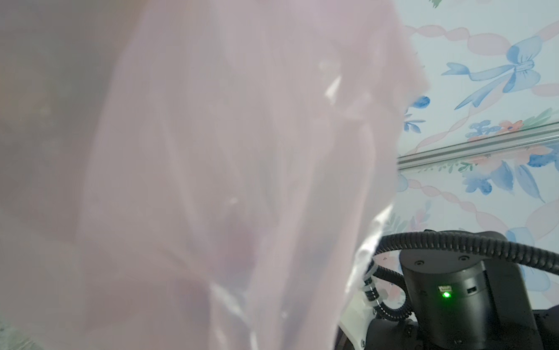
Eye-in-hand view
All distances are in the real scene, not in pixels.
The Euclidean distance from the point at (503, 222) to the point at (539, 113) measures 25.4 centimeters.
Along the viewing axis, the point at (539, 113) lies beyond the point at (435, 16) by 18.7 centimeters.
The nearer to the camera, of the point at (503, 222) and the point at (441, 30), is the point at (441, 30).
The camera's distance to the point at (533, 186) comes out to 70.8 centimeters.
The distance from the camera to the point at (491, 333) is 18.0 centimeters.
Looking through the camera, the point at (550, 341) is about 18.1 centimeters away.
